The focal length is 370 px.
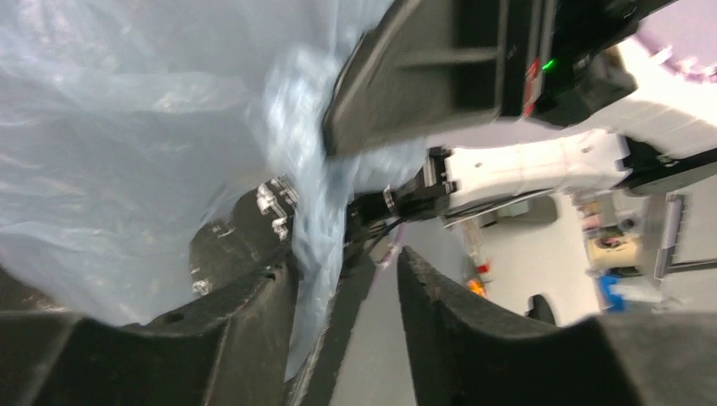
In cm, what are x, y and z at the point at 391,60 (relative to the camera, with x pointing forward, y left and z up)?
(10.5, -1.1, 4.2)

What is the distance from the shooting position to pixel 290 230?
0.424 m

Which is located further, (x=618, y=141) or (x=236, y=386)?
(x=618, y=141)

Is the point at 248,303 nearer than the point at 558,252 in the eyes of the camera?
Yes

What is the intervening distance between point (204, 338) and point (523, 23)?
141mm

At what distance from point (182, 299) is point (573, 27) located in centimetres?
34.1

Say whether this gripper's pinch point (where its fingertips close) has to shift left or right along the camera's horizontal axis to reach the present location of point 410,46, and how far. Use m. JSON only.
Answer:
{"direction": "right", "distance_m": 0.020}

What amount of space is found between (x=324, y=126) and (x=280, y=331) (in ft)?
0.205

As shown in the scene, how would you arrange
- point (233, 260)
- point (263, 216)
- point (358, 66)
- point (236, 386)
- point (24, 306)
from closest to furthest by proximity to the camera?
point (236, 386) → point (358, 66) → point (24, 306) → point (233, 260) → point (263, 216)

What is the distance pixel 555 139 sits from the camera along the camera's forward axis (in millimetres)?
436

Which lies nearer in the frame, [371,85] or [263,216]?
[371,85]

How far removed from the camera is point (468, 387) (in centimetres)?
6.0

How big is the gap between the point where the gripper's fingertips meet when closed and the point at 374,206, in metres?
0.365

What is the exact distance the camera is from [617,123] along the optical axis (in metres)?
0.309

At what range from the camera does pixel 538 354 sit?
0.143ft

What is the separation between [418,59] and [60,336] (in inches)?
4.36

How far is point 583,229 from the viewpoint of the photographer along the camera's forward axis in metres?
2.836

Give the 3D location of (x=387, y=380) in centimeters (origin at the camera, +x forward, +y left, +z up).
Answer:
(50.9, -5.0, -24.3)

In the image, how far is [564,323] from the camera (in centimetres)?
239.9

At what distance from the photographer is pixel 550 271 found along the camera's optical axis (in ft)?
8.907

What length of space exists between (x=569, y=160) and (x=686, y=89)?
129 millimetres

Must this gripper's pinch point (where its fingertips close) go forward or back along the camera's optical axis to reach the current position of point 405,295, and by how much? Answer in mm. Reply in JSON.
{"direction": "back", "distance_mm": 26}

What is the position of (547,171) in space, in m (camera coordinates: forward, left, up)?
(0.425, -0.229, 0.041)

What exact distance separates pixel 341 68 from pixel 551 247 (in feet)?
10.443

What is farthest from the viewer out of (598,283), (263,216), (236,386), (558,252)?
(558,252)

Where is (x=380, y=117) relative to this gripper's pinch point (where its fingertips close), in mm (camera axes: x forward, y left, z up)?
(-43, -11, 44)

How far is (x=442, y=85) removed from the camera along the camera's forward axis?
0.131 m
